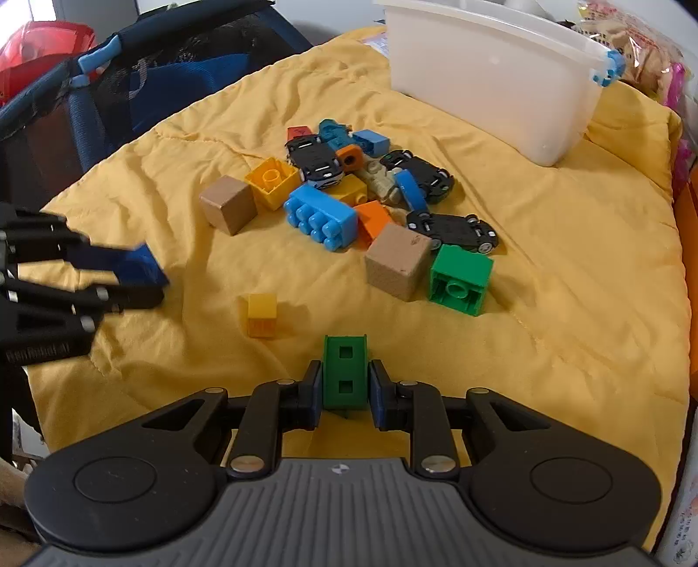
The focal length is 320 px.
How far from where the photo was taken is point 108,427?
143 millimetres

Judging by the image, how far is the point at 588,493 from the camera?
40mm

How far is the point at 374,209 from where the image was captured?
0.213m

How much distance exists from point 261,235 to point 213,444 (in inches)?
6.79

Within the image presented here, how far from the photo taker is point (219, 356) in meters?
0.172

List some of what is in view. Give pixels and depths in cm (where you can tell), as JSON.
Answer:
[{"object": "dark blue bag", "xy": [131, 74]}, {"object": "white plastic bin", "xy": [493, 74], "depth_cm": 24.6}, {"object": "small yellow brick", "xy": [262, 315], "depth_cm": 17.1}, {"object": "green block", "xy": [345, 371], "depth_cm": 13.2}, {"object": "green brick", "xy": [460, 279], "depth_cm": 16.4}, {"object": "wooden cube", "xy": [398, 261], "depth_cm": 17.5}]

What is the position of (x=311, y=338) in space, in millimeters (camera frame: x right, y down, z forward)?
(-19, 25, 180)

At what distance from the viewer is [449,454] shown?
0.060 m

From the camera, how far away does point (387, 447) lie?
144mm

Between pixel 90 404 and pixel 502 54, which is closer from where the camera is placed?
pixel 90 404

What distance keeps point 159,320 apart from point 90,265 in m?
0.065

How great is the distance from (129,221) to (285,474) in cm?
27.4

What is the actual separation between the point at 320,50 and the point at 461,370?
524 mm

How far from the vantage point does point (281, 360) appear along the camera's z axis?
171mm

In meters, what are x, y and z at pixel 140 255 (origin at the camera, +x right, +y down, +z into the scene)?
(-0.132, -0.025, 0.179)

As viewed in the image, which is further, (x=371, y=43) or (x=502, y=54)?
(x=371, y=43)

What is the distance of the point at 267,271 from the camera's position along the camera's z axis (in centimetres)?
20.7

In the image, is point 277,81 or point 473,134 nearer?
point 473,134
